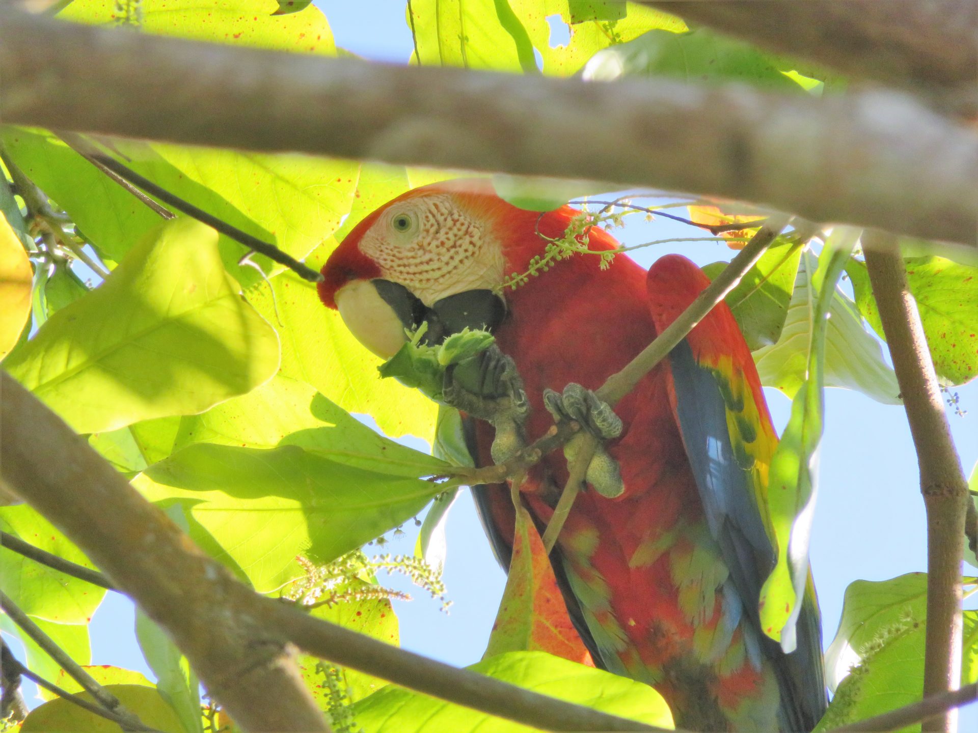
Give me the range from the camera to the orange-tinged leaf near (534,603).

Roughly 86.8 centimeters from the viewpoint.

Give me the range from the camera to the thin twig near (189,208).

Roughly 73.2 centimeters from the viewpoint.

Give me the range from the camera to the green leaf near (802,452).

Roughly 74.9 centimeters from the viewpoint.

Please, the length of the green leaf near (802,452)?

It measures roughly 22.5 centimeters.

Set the gripper width for the thin twig near (189,208): how wide is it?

About 0.6 centimeters across.

Checking: how far is the green leaf near (802,452) from the orange-tinged leaf near (534,603)?

I get 21.1 centimeters.

